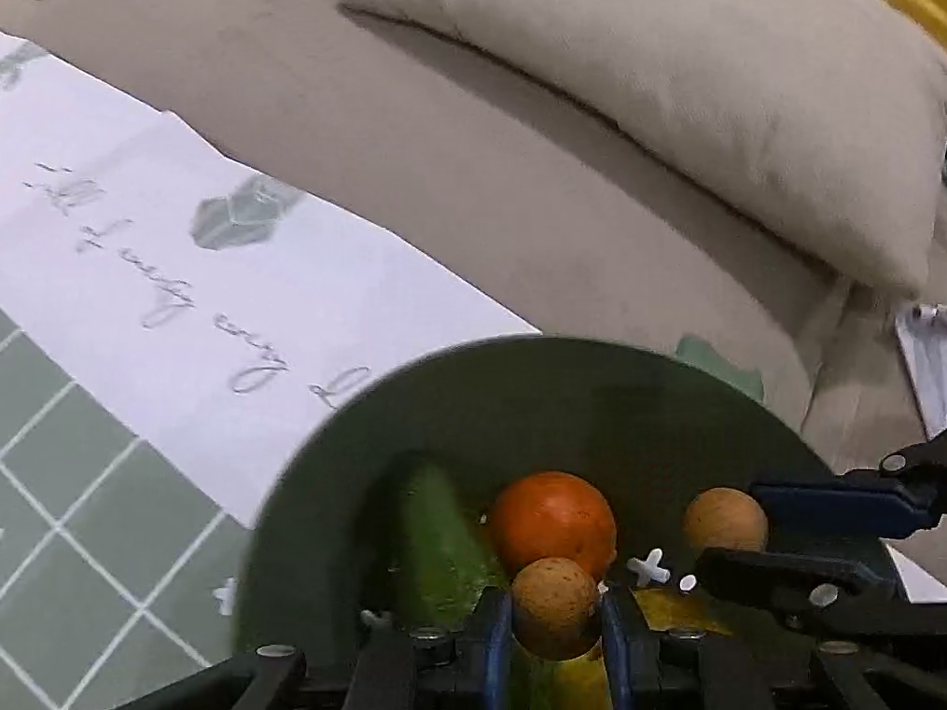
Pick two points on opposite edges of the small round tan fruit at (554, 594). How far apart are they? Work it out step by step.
Actual size ≈ 3.1 cm
Edge pixels: (554, 557), (554, 661)
Apparent size = 661 - 557 = 104 px
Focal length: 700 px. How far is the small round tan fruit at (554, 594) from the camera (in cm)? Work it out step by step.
Depth = focal length × actual size / apparent size = 700 × 3.1 / 104 = 20.9 cm
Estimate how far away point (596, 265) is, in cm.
36.3
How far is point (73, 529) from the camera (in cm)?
20.6
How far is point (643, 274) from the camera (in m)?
0.37
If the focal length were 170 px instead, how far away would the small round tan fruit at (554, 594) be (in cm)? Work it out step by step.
Depth = focal length × actual size / apparent size = 170 × 3.1 / 104 = 5.1 cm
